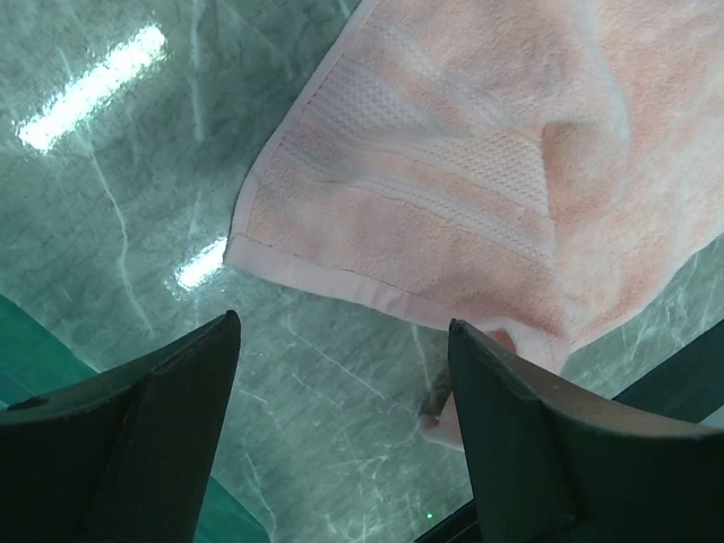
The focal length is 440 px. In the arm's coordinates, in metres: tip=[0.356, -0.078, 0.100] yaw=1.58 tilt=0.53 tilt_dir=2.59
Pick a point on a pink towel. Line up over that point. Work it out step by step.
Pink towel: at (499, 164)
Spot straight below the gripper: (298, 238)
Gap right in the picture ≈ 0.097 m
Gap up in the picture ≈ 0.037 m
Picture right, in the arm's axes = (cos(yaw), sin(yaw)) = (cos(1.58), sin(1.58)) = (-0.009, 1.000)
Picture up, in the arm's axes = (-sin(yaw), cos(yaw)) = (-1.000, -0.009)
Move = gap right × picture right + gap up × picture up = 0.097 × (-0.009, 1.000) + 0.037 × (-1.000, -0.009) = (-0.038, 0.097) m
Goal = tip + move = (0.356, -0.078) + (-0.038, 0.097) = (0.318, 0.019) m
Length of the move = √((-0.038)² + 0.097²) = 0.104 m
Lined up to begin with (within 0.02 m)? 0.104 ≥ 0.02, so no
